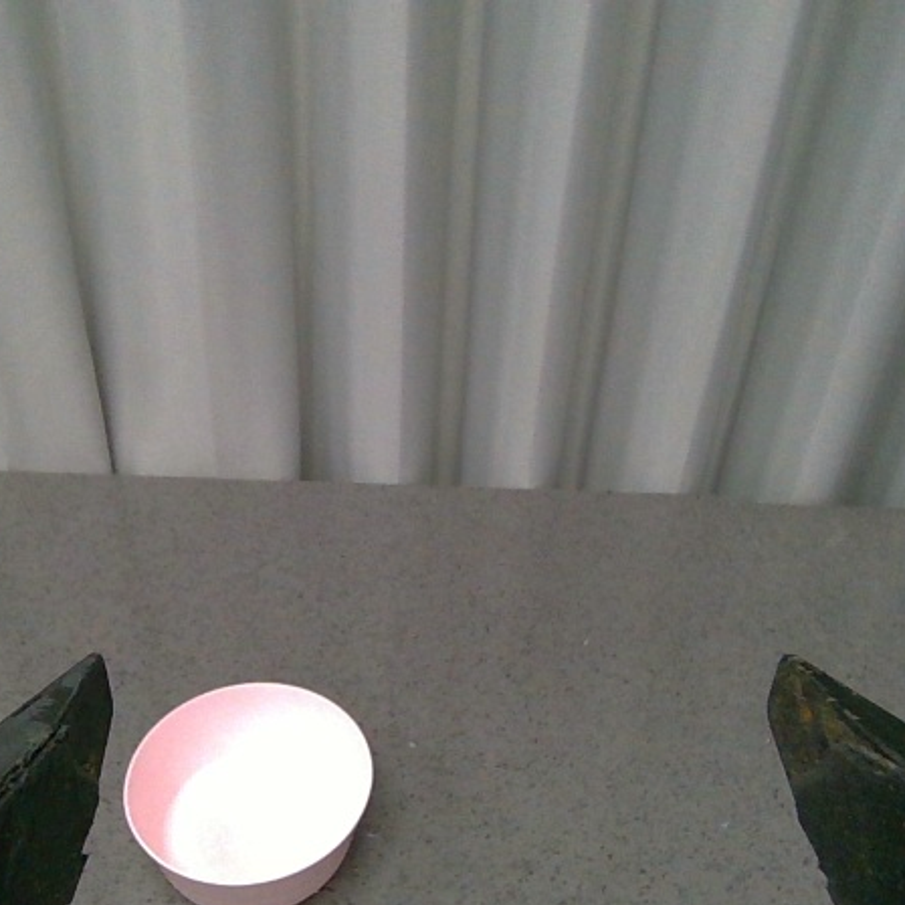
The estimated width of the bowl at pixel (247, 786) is 12.2 cm.
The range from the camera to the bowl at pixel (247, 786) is 44.9 cm.
